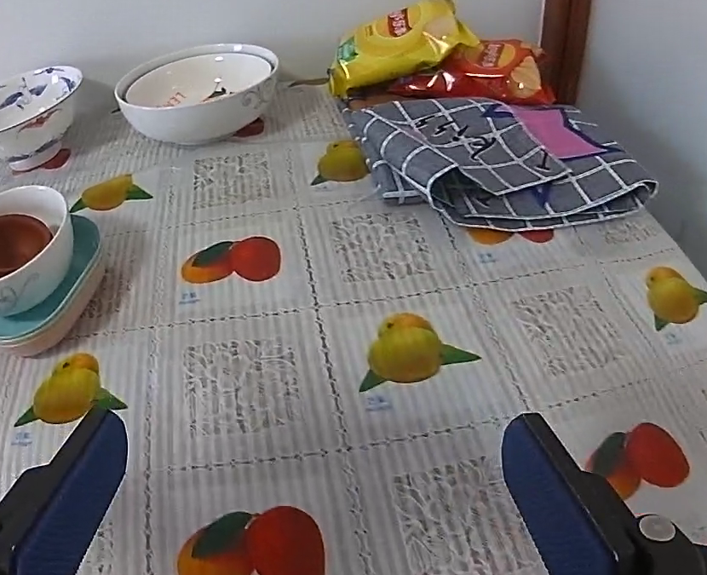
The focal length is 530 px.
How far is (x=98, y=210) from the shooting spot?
475 millimetres

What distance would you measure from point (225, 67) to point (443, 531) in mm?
588

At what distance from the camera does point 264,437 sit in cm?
31.6

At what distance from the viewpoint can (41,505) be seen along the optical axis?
0.241 feet

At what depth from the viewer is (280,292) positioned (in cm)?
40.4

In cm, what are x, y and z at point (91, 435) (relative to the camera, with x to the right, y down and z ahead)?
(-5.3, 3.1, 9.6)

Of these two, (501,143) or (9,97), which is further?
(9,97)

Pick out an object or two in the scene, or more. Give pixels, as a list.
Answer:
- blue-patterned bowl (18, 113)

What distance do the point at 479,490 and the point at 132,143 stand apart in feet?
1.738

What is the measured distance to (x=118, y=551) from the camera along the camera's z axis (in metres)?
0.257

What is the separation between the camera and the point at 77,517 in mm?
83

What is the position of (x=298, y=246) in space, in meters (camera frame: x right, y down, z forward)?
(-0.046, -0.034, 0.440)

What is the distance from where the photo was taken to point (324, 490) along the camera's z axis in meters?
0.293

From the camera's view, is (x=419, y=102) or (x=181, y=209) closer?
(x=181, y=209)

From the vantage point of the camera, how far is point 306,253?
1.424 ft

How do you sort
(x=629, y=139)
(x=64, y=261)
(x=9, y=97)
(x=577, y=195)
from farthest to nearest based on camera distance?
1. (x=629, y=139)
2. (x=9, y=97)
3. (x=577, y=195)
4. (x=64, y=261)

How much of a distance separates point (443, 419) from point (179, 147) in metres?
0.425

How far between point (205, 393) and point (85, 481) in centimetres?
25.6
